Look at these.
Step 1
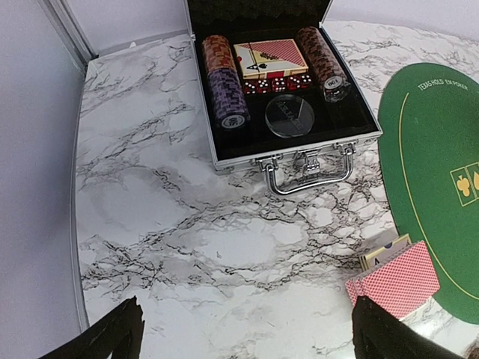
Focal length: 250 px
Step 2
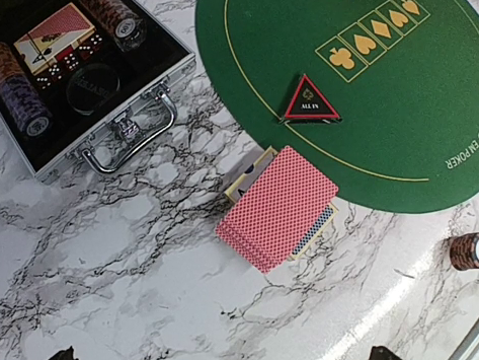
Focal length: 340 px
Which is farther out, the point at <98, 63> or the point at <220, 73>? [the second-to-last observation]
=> Comparing the point at <98, 63> with the point at <220, 73>, the object at greater depth is the point at <98, 63>.
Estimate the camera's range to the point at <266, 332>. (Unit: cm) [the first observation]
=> The camera is separated from the point at <266, 332> by 23.2 centimetres.
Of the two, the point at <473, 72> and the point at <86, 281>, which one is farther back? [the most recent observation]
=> Between the point at <473, 72> and the point at <86, 281>, the more distant from the lens is the point at <473, 72>.
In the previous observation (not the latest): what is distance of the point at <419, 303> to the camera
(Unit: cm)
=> The image puts the point at <419, 303> at a depth of 20.5 centimetres.
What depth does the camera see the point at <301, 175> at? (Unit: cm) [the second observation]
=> Seen from the camera, the point at <301, 175> lies at a depth of 30.6 centimetres.
